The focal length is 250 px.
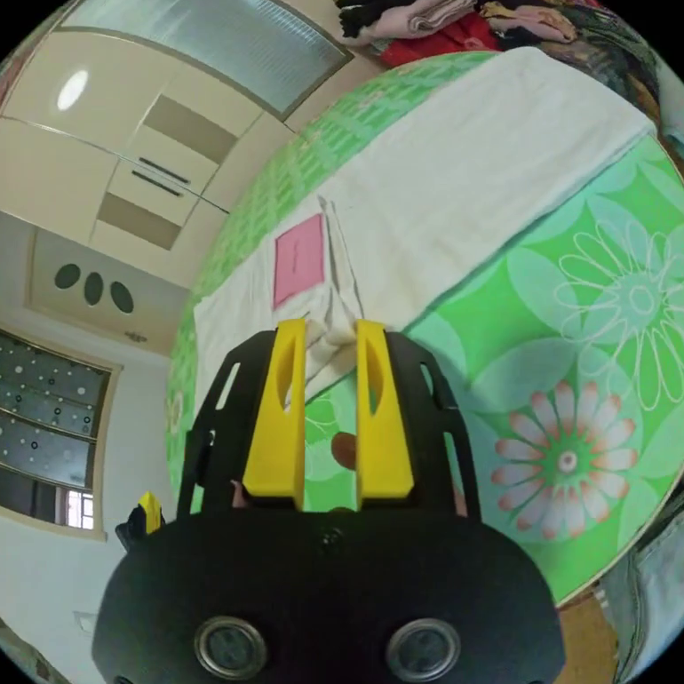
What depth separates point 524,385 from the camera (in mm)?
111

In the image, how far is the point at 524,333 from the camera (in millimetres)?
118

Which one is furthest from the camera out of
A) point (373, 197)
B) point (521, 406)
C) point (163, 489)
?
point (163, 489)

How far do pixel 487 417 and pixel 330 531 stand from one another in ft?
0.368

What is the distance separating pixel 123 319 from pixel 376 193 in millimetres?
2496

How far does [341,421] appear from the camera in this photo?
18.7cm

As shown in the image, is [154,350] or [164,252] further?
[154,350]

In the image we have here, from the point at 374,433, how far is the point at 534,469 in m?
0.098

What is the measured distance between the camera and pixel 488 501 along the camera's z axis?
4.05 inches

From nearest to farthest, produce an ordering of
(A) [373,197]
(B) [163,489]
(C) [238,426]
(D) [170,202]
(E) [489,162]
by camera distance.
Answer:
1. (C) [238,426]
2. (E) [489,162]
3. (A) [373,197]
4. (D) [170,202]
5. (B) [163,489]

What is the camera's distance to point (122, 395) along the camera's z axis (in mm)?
1613

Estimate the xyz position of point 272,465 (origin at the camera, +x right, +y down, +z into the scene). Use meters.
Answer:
(-0.019, 0.034, 0.062)

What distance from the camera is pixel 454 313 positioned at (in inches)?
5.93

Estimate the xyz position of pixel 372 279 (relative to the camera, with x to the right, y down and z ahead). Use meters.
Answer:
(0.026, -0.052, 0.201)

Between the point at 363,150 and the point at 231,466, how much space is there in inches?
15.35

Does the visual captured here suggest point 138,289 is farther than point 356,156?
Yes

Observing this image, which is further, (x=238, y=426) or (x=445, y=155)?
(x=445, y=155)

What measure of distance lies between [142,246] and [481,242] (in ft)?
4.665

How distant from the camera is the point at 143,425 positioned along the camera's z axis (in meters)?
1.599

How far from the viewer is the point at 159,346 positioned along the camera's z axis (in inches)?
80.40

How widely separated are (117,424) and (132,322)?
922 mm

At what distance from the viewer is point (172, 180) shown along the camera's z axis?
82.1cm

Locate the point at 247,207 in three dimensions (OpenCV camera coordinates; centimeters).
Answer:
(-28.3, -41.2, 65.8)
